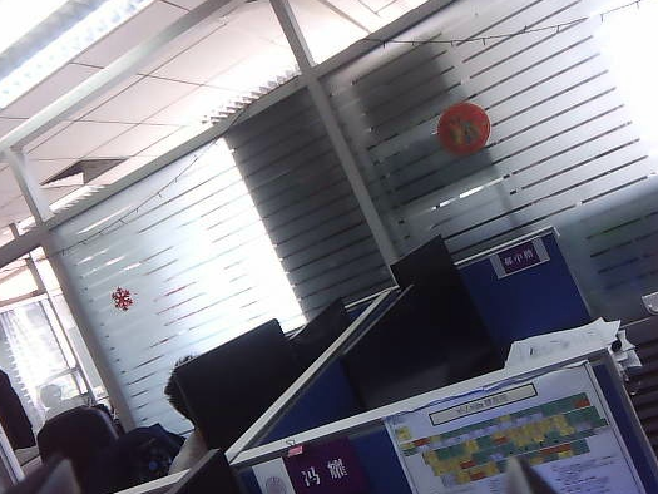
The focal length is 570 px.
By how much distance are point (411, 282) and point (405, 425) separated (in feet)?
2.879

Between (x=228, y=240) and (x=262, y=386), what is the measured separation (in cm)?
93.2

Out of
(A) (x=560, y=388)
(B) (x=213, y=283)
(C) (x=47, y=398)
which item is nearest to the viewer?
(A) (x=560, y=388)

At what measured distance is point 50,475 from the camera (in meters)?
0.088

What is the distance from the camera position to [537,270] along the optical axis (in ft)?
5.866

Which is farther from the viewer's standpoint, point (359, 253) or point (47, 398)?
point (47, 398)

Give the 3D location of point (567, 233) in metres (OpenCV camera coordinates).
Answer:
(0.744, -0.041, 1.767)

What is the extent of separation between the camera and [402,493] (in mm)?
825

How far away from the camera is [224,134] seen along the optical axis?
2.136 meters

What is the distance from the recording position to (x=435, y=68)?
1.847m

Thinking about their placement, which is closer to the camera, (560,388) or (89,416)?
(560,388)

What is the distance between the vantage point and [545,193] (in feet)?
5.822

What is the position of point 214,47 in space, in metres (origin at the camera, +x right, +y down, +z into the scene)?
(-0.571, -1.003, 2.856)

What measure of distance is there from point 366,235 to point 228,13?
960mm

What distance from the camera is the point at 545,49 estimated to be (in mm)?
1727

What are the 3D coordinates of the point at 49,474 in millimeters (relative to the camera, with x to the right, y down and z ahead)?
(-42, 34, 88)

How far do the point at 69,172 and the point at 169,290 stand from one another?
1.758 m

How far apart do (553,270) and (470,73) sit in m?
0.678

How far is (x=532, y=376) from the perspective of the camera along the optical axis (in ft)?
2.425

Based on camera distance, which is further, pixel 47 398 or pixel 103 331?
pixel 47 398

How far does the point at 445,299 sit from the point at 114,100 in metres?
2.130

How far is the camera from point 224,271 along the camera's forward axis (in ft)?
7.254

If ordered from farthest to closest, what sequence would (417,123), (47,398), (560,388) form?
(47,398) → (417,123) → (560,388)
